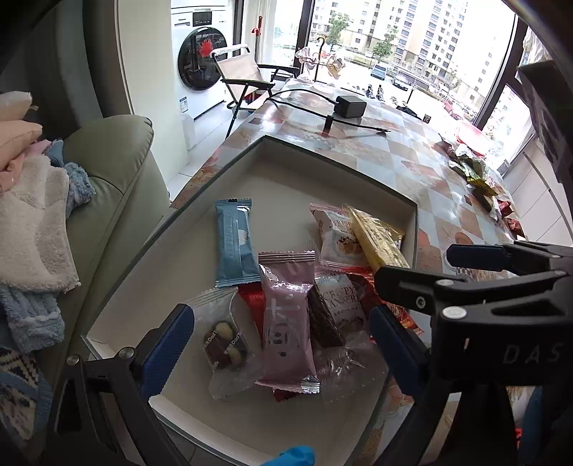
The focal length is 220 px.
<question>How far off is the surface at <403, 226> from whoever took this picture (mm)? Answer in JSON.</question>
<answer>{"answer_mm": 230}</answer>
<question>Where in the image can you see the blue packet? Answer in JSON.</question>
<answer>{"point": [235, 244]}</answer>
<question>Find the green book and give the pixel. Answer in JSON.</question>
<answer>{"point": null}</answer>
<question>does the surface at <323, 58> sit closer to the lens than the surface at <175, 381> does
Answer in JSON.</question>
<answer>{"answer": false}</answer>
